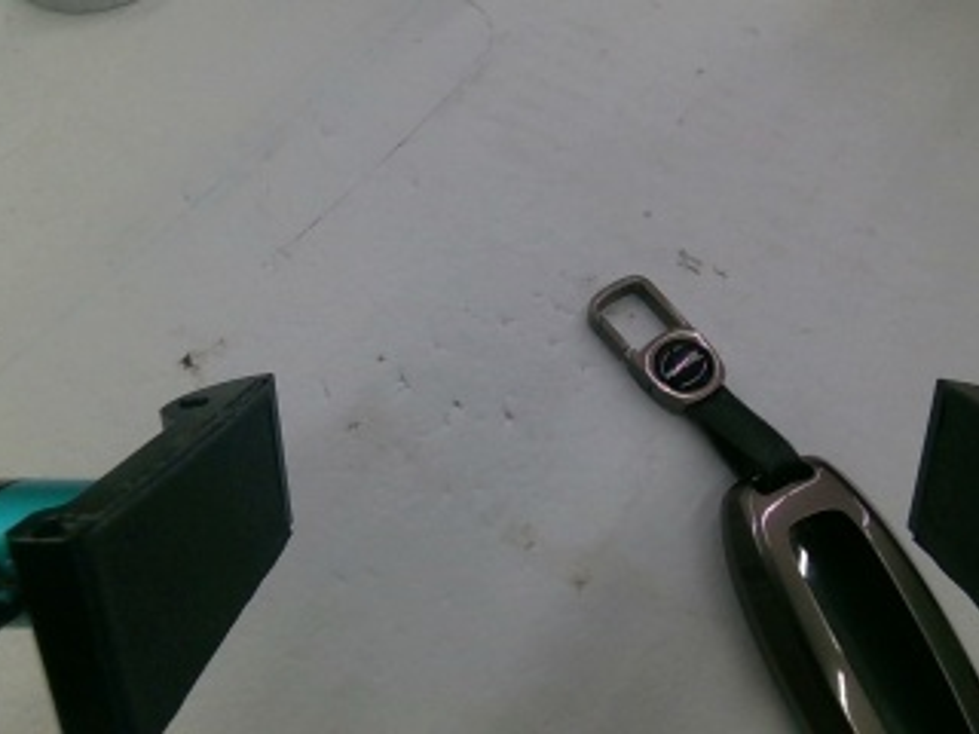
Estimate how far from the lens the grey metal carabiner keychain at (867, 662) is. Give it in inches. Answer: 5.5 in.
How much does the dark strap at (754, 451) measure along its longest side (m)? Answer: 0.028 m or so.
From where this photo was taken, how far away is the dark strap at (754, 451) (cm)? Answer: Around 16.2 cm.
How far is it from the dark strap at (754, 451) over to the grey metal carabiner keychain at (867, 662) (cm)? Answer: Somewhere around 5.1 cm.
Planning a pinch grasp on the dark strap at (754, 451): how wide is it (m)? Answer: It measures about 0.013 m.
